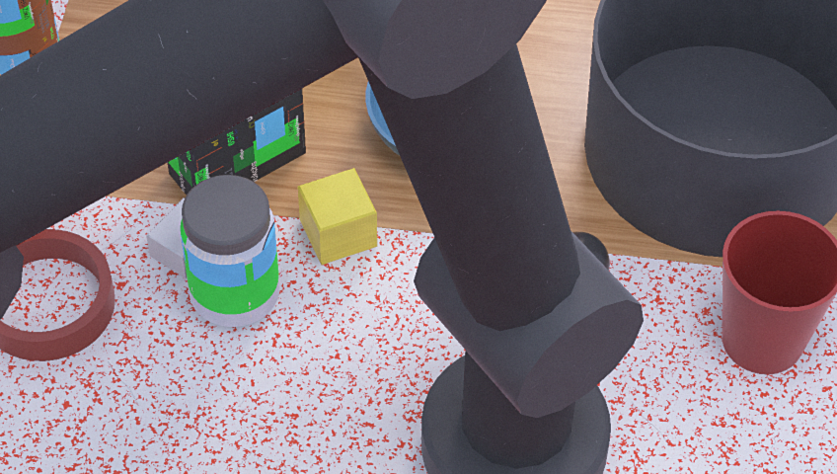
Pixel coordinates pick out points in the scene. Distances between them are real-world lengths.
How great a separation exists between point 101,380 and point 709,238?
42.1cm

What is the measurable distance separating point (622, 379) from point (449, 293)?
0.754 ft

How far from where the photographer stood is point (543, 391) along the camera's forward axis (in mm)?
1136

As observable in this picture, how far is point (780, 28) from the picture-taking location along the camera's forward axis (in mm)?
1463

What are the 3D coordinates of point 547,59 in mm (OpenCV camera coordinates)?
(96, -132, 1492)

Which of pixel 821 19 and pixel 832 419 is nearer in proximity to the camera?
pixel 832 419

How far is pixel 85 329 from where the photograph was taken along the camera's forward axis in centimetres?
132.5

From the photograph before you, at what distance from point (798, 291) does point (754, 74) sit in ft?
0.70

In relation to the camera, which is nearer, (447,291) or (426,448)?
(447,291)

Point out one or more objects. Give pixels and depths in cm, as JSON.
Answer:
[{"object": "jar", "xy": [230, 251], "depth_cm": 127.8}]

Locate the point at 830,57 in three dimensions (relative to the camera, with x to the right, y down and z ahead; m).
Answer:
(0.296, -0.129, 1.443)

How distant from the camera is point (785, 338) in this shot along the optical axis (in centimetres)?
128.5

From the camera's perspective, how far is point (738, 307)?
4.185ft

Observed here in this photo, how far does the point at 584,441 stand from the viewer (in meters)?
1.26

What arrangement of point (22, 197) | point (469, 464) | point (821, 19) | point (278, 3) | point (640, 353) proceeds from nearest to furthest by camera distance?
1. point (278, 3)
2. point (22, 197)
3. point (469, 464)
4. point (640, 353)
5. point (821, 19)

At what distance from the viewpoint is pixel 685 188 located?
1334mm

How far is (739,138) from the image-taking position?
1.45 meters

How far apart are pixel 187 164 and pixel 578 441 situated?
1.099ft
